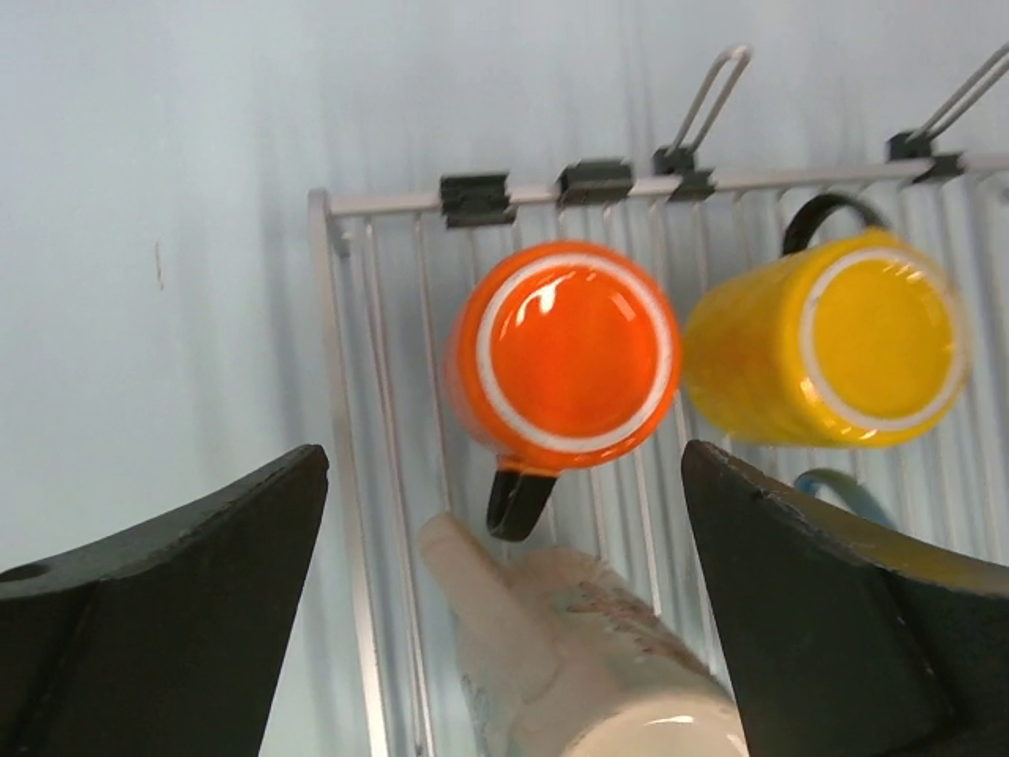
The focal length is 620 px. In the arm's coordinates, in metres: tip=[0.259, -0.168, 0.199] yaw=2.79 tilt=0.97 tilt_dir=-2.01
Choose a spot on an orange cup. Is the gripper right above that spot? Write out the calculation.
Orange cup: pixel (562, 361)
Going straight down, the gripper lands at: (475, 447)
Offset right in the image ≈ 0.028 m
Offset up in the image ≈ 0.031 m
Image right, in the arm's axes = (cos(yaw), sin(yaw)) = (cos(2.79), sin(2.79)) = (-0.939, 0.344)
Image up, in the arm's axes = (-sin(yaw), cos(yaw)) = (-0.344, -0.939)
Move = offset right × image right + offset up × image up = 0.028 × (-0.939, 0.344) + 0.031 × (-0.344, -0.939) = (-0.037, -0.019) m
Goal = tip + move = (0.259, -0.168) + (-0.037, -0.019) = (0.222, -0.187) m
Length of the move = √((-0.037)² + (-0.019)²) = 0.042 m
Lined up (within 0.02 m)? 0.042 ≥ 0.02, so no
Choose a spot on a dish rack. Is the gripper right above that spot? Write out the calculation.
Dish rack: pixel (398, 275)
Going straight down, the gripper lands at: (475, 447)
Offset right in the image ≈ -0.036 m
Offset up in the image ≈ 0.091 m
Image right, in the arm's axes = (cos(yaw), sin(yaw)) = (cos(2.79), sin(2.79)) = (-0.939, 0.344)
Image up, in the arm's axes = (-sin(yaw), cos(yaw)) = (-0.344, -0.939)
Move = offset right × image right + offset up × image up = -0.036 × (-0.939, 0.344) + 0.091 × (-0.344, -0.939) = (0.002, -0.098) m
Goal = tip + move = (0.259, -0.168) + (0.002, -0.098) = (0.261, -0.266) m
Length of the move = √(0.002² + (-0.098)²) = 0.098 m
Lined up (within 0.02 m)? 0.098 ≥ 0.02, so no
